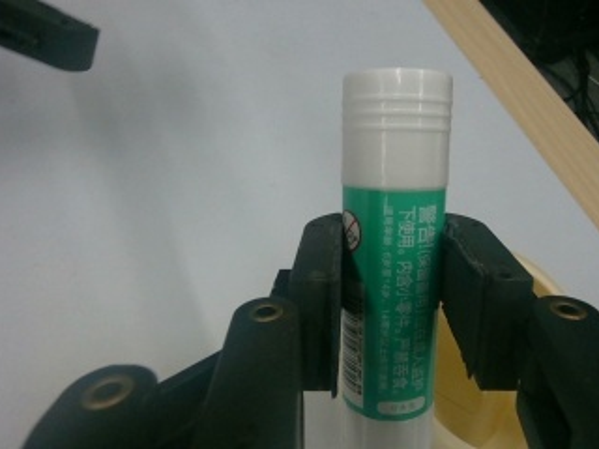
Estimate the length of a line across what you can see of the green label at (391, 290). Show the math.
Physical span ≈ 5.4 cm
Edges: (389, 420), (394, 191)
Apparent span = √((394 − 389)² + (420 − 191)²) = 229 px
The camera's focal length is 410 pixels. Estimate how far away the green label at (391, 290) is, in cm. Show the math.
Depth = focal length × physical span / apparent span = 410 × 5.4 / 229 = 9.7 cm
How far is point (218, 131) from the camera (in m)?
0.30
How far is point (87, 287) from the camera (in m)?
0.23
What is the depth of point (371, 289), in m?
0.09
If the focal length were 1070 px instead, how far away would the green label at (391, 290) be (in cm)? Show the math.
Depth = focal length × physical span / apparent span = 1070 × 5.4 / 229 = 25.2 cm
